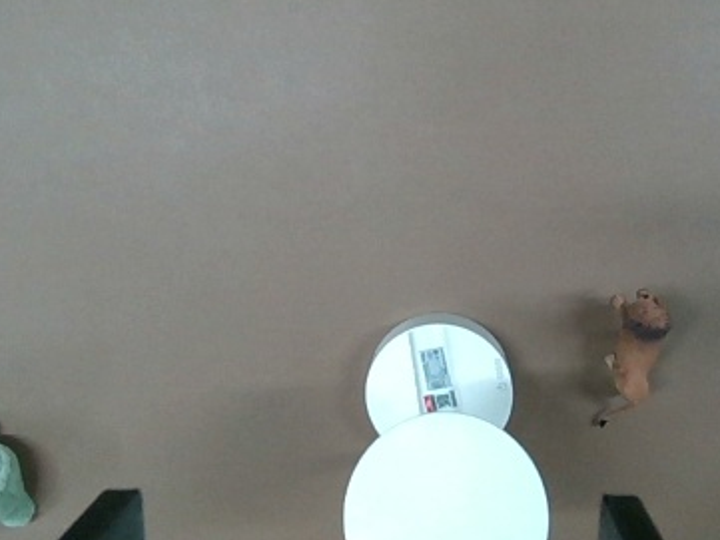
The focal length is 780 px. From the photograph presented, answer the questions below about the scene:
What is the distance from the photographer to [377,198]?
0.625 m

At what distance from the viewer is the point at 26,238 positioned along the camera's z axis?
0.660m

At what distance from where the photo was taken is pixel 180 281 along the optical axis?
654mm

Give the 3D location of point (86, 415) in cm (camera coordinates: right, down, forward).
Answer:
(-23.3, 12.4, 68.4)

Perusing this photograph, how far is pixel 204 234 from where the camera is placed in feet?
2.116

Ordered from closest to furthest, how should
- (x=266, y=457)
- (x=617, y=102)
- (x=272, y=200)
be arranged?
(x=617, y=102) < (x=272, y=200) < (x=266, y=457)

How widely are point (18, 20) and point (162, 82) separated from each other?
4.86 inches

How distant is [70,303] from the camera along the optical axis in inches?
26.27

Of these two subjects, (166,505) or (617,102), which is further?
(166,505)

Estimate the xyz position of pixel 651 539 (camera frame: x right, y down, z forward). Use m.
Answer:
(0.049, 0.045, 0.127)

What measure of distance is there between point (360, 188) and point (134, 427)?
0.284m

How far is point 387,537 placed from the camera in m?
0.443

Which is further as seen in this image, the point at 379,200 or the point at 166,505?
the point at 166,505

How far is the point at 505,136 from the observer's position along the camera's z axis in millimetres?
606

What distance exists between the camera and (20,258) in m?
0.664

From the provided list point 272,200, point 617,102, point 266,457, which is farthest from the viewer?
point 266,457

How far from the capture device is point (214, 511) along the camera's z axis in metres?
0.689

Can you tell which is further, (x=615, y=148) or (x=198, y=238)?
(x=198, y=238)

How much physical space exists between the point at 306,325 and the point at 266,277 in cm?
5.2

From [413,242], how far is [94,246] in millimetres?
264

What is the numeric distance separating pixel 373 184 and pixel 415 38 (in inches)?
4.69

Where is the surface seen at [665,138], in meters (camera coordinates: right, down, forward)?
(0.242, -0.105, 0.593)

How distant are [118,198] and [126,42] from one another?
4.90 inches
